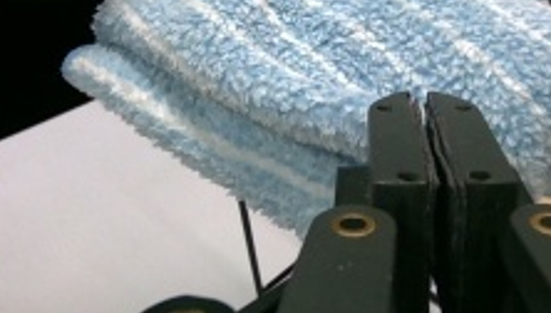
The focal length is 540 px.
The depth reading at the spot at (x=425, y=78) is 13.2 centimetres.
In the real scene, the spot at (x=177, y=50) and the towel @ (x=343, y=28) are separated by 5.0 centimetres, point to point.
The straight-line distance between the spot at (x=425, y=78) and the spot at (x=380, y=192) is 6.6 centimetres.
